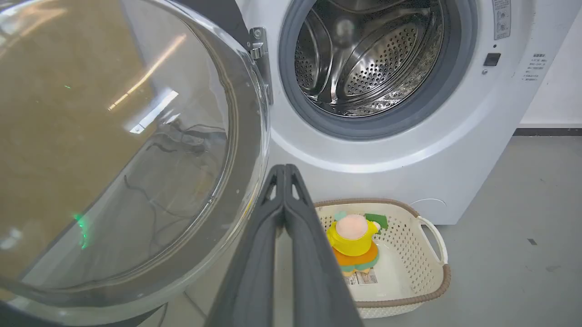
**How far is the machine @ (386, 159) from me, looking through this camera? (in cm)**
Its depth is about 51.0 centimetres.

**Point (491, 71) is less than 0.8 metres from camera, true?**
yes

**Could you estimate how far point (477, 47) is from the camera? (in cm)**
36.1 centimetres, roughly.

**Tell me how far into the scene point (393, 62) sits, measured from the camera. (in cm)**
The depth is 71.4 centimetres.

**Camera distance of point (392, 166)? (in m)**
It's about 0.508 metres away.

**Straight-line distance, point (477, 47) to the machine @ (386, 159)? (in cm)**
I'd say 26.0 centimetres.

